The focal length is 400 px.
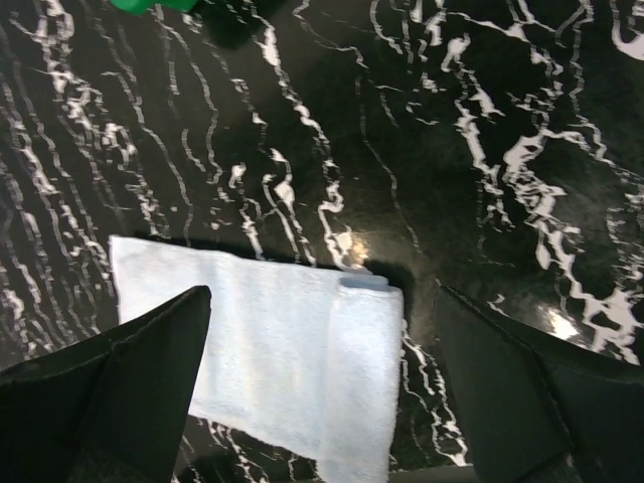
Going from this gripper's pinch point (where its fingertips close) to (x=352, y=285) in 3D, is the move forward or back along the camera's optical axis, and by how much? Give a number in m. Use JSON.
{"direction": "forward", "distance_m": 0.139}

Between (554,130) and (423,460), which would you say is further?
(423,460)

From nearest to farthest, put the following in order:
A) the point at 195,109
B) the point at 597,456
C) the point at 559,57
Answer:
the point at 597,456, the point at 559,57, the point at 195,109

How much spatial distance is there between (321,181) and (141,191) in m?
0.193

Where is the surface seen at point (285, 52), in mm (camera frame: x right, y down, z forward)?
(-31, -145, 295)

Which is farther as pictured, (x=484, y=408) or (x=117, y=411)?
(x=484, y=408)

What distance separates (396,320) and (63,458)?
0.781 ft

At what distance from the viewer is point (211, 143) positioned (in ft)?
1.109

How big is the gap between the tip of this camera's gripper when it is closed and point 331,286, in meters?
0.163

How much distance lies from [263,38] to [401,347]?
0.856 ft

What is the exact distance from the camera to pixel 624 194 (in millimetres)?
229

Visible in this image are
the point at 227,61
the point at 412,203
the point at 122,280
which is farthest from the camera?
the point at 122,280

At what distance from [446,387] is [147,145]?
336 millimetres

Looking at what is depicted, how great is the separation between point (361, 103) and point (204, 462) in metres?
0.404

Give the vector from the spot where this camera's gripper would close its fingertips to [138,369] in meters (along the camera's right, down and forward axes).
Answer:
(-0.043, 0.010, -0.057)

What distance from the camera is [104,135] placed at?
1.271ft

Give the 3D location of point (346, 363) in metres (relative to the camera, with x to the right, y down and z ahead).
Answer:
(0.016, 0.092, 0.306)

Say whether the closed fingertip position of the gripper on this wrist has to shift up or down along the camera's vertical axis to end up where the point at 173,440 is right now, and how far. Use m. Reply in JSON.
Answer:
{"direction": "down", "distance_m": 0.037}

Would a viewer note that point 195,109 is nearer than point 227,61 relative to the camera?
No

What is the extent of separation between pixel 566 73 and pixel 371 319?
195 millimetres

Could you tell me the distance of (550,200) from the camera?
24.5cm

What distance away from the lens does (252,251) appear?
0.344m

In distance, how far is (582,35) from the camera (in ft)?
0.727

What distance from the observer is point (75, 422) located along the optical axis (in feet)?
0.228

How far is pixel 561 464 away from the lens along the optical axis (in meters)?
0.072

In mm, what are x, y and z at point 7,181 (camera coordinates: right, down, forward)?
(-381, -77, 466)

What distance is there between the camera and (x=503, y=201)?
10.09 inches
